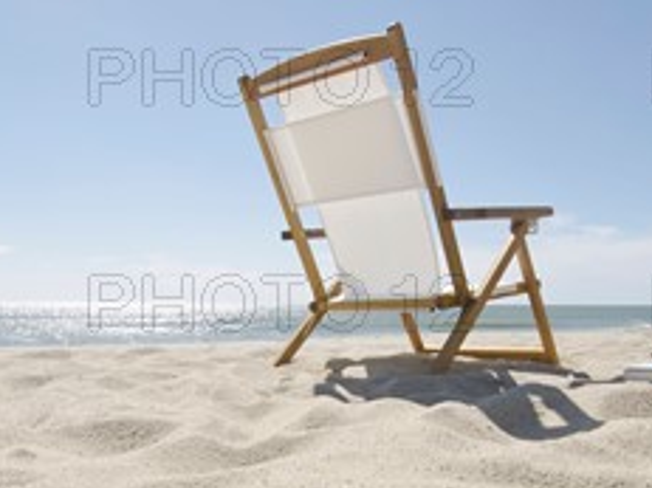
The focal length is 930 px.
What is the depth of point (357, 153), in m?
2.43
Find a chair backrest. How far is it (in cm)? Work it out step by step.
Pixel: (357, 165)
Opposite edges: (314, 52), (405, 297)
Apparent size = √((405 − 314)² + (297 − 52)²) = 261 px
Actual size ≈ 68.5 cm
Distance from the camera = focal length × actual size / apparent size = 930 × 68.5 / 261 = 244.1 cm
